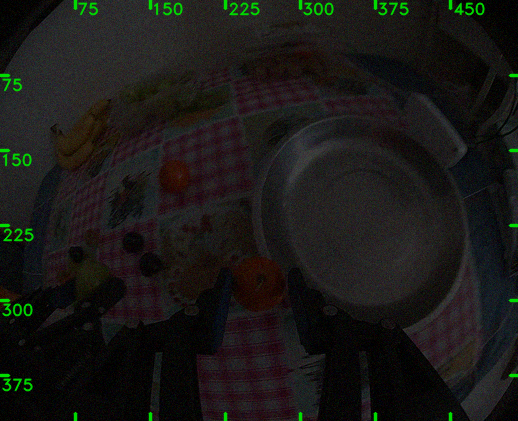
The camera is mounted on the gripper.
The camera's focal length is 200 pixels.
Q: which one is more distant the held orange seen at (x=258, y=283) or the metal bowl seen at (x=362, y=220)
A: metal bowl
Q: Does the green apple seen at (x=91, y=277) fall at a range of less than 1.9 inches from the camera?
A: no
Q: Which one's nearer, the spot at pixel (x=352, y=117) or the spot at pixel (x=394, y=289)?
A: spot at pixel (x=394, y=289)
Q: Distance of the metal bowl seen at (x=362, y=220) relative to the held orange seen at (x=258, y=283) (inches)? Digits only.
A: 5.2
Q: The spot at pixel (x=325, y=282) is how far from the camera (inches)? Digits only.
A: 6.6
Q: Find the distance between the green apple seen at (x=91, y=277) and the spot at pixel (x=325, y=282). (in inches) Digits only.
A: 7.8
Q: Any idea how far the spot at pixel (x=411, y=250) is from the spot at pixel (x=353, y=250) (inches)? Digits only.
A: 2.7
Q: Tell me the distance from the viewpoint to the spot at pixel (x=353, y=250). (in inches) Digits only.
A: 6.8
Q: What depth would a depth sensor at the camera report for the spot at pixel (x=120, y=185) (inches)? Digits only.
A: 10.0
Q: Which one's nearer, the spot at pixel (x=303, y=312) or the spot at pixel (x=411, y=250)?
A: spot at pixel (x=303, y=312)
